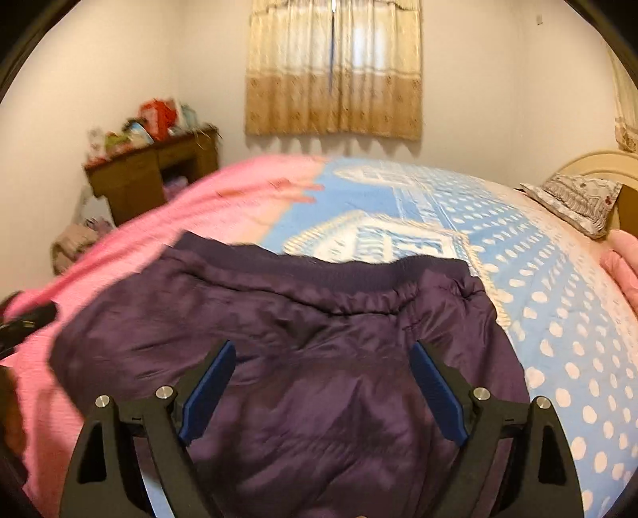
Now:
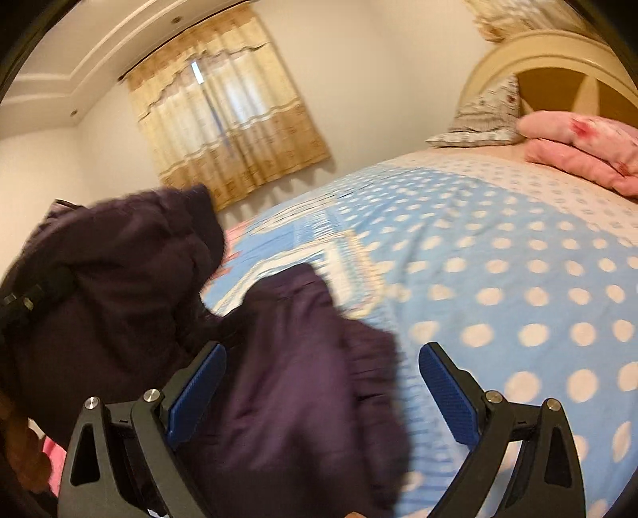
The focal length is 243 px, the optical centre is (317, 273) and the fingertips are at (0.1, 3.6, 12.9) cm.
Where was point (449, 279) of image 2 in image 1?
[551, 340]
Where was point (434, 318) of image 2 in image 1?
[541, 369]
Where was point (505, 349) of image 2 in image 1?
[575, 417]
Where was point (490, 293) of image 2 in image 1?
[573, 368]
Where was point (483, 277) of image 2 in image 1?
[570, 352]
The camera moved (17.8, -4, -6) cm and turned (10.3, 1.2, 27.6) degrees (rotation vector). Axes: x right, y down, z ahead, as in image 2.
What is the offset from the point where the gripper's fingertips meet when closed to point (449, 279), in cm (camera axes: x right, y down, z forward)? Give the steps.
Match in image 1: (551, 340)
Lens distortion: too large to triangulate
Depth ≈ 27.4 cm
Right of the camera ≈ 16.7 cm
Down from the camera ≈ 0.8 cm
From the fingertips = (right, down, depth) - fingertips = (16.7, 0.8, 27.4) - (0.1, 3.6, 12.9) = (16.6, -2.8, 14.5) cm
Between the fingers? no
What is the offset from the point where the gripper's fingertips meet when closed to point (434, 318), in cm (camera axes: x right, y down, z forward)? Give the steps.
Match in image 1: (541, 369)
Lens distortion: too large to triangulate
Depth ≈ 23.8 cm
Right of the camera ≈ 12.6 cm
Down from the camera ≈ 4.9 cm
From the fingertips = (right, down, depth) - fingertips = (12.6, 4.9, 23.8) - (0.1, 3.6, 12.9) = (12.5, 1.3, 10.9) cm
Between the fingers? no
